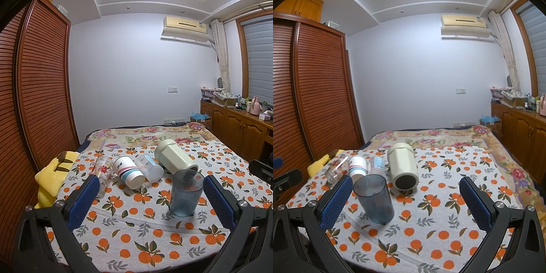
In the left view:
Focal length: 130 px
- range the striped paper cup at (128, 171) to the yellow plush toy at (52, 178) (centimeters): 42.2
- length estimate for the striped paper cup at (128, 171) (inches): 4.1
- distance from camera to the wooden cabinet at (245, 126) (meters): 1.321
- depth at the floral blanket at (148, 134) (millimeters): 1404
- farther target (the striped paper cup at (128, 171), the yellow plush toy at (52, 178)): yellow plush toy
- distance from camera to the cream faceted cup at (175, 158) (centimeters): 36.3
